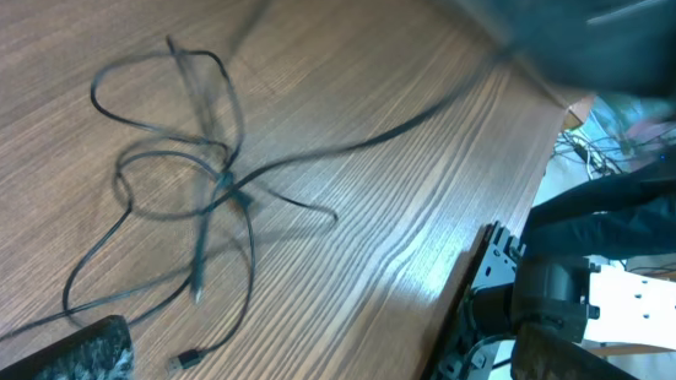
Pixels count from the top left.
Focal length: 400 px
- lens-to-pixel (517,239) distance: 23.5 inches
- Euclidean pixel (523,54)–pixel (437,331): 24.8 inches
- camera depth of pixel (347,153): 21.4 inches
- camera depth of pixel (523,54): 33.1 inches
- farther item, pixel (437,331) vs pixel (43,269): Pixel (437,331)
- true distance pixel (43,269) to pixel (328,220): 11.5 inches
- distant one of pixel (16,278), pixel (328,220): Pixel (328,220)
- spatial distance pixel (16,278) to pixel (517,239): 23.9 inches
